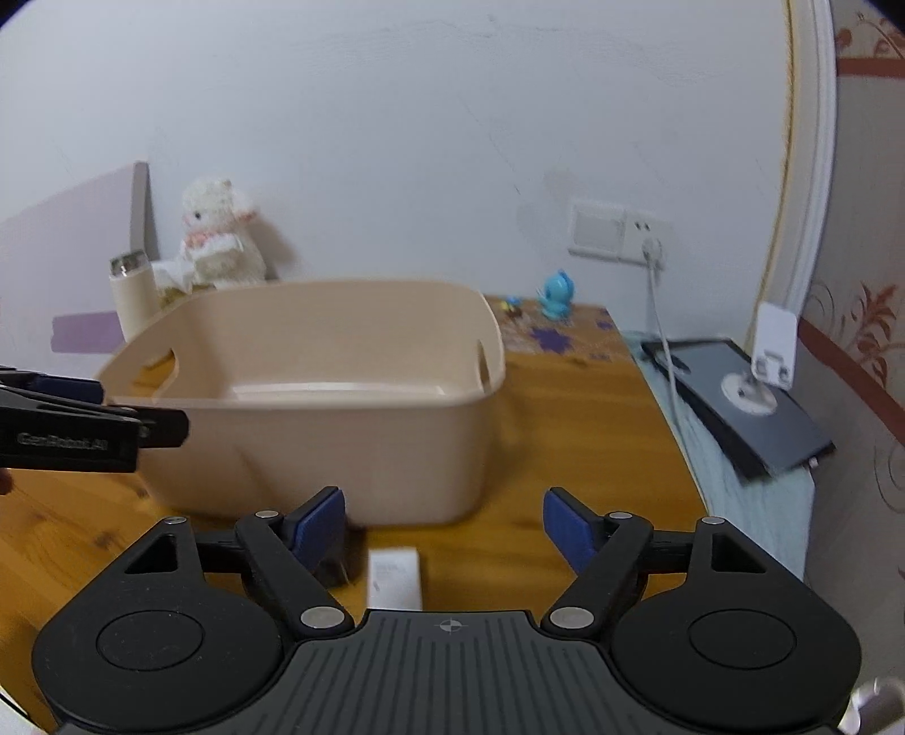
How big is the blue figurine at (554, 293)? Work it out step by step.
Physical size: about 5.8 cm
Edge pixels: (545, 282), (570, 312)
Size in the image = sqrt((570 - 545)^2 + (312 - 282)^2) = 39 px
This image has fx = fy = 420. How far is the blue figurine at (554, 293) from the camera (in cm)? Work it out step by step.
Distance = focal length * physical size / size in the image = 420 * 5.8 / 39 = 62.5 cm
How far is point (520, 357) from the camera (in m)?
0.507
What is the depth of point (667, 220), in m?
0.575
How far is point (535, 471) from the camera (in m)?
0.343
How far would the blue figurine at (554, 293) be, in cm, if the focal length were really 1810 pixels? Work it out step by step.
Distance = focal length * physical size / size in the image = 1810 * 5.8 / 39 = 269.2 cm
